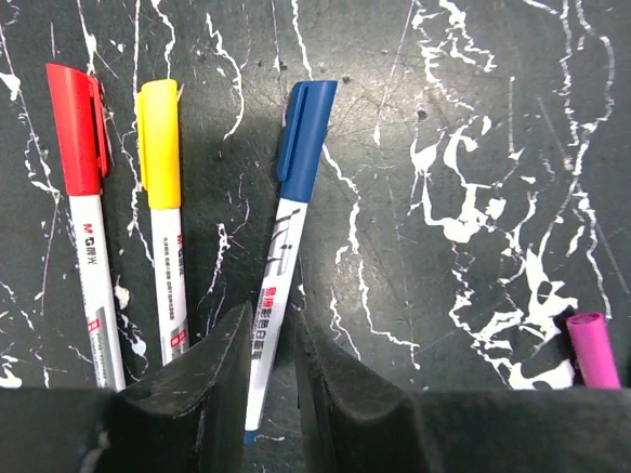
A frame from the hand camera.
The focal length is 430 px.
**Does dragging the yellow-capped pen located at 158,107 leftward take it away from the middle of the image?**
yes

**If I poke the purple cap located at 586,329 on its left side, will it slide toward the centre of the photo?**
no

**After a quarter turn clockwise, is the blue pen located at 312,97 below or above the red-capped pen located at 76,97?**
below

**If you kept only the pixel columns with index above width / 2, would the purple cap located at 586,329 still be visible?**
yes

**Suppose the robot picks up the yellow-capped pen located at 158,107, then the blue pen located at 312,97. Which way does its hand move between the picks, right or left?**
right

